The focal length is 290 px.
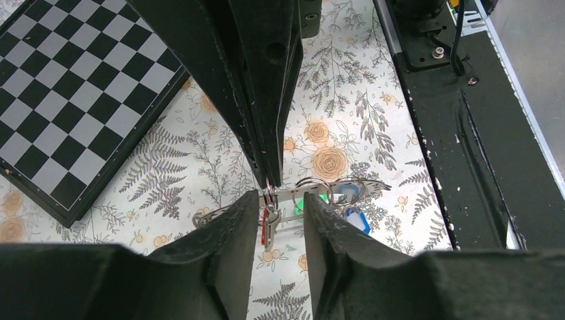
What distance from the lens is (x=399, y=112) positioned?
35.9cm

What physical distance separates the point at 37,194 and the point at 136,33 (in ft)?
0.819

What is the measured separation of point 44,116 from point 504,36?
0.611 m

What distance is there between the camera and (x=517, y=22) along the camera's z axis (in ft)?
1.227

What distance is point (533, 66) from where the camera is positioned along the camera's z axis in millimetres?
354

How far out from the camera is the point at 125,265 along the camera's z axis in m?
0.033

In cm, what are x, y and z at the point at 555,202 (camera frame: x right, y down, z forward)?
(28.8, 4.5, 30.6)

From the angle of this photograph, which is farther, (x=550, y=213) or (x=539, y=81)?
(x=539, y=81)

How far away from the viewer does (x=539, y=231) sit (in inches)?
11.78

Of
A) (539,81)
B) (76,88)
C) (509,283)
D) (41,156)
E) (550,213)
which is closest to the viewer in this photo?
(509,283)

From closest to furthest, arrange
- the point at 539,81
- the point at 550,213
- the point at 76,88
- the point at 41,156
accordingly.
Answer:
the point at 550,213 → the point at 539,81 → the point at 41,156 → the point at 76,88

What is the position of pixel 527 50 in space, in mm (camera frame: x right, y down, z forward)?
(303, -135, 361)

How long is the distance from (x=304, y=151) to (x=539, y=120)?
0.893 feet

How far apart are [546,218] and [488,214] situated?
0.178 feet

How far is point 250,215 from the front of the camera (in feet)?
0.397

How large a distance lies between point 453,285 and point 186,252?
6.2cm

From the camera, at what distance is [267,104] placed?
0.120 meters

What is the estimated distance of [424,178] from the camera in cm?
33.2

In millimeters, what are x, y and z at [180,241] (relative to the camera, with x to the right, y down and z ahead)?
(-29, 23, 83)

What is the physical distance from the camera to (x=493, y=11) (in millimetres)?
382

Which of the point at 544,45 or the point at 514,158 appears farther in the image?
the point at 544,45

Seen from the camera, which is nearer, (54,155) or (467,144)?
(467,144)

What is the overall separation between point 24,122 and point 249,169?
1.036 ft
